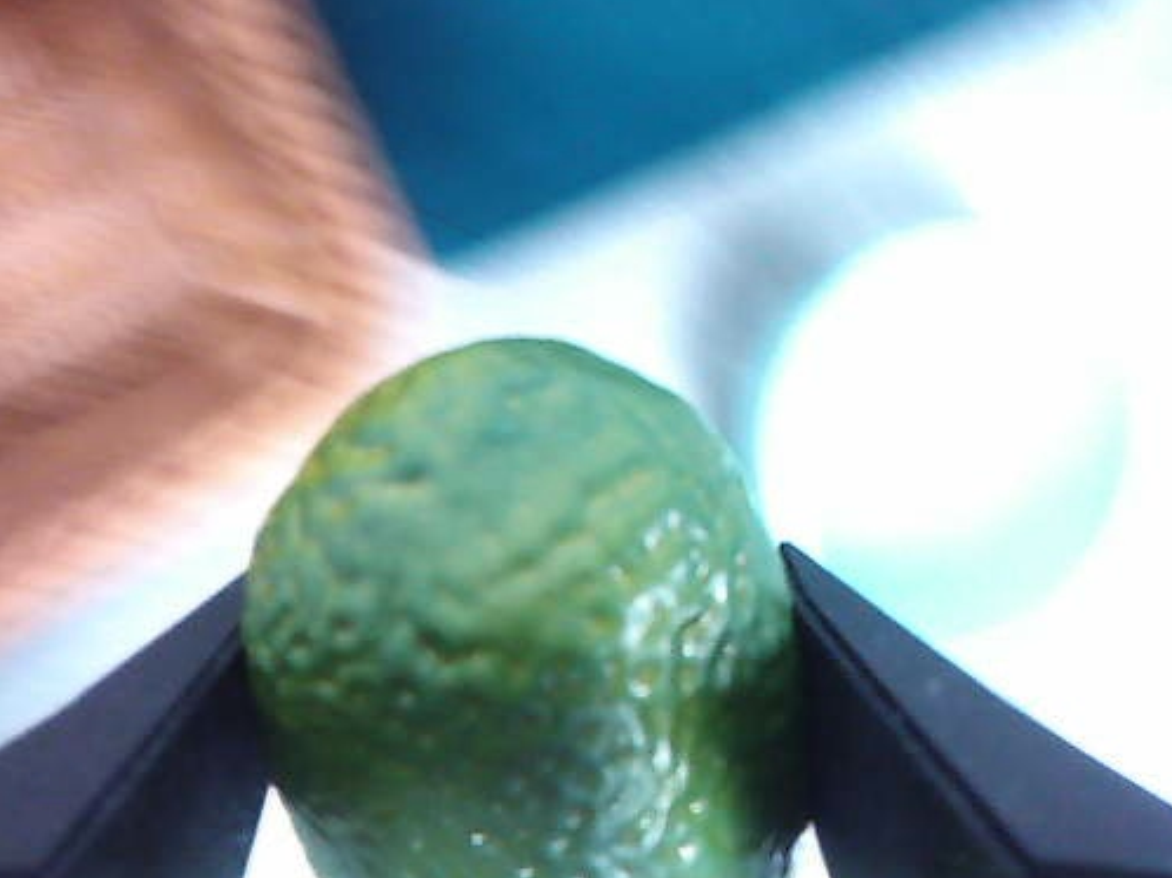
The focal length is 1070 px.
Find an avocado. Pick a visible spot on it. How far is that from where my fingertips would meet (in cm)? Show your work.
Where the fingertips would meet: at (545, 577), depth ≈ 12.3 cm
Avocado: at (525, 615), depth ≈ 8.0 cm
Forward = object depth - fingertip depth = 8.0 - 12.3 = -4.3 cm
Right of the fingertips ≈ -0.2 cm
Down from the fingertips ≈ -0.7 cm
Straight-line distance = sqrt(forward^2 + right^2 + down^2) = sqrt((-4.3)^2 + (-0.2)^2 + (-0.7)^2) = 4.4 cm
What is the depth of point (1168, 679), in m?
0.388
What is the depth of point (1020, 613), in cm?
36.8
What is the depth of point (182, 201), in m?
0.274
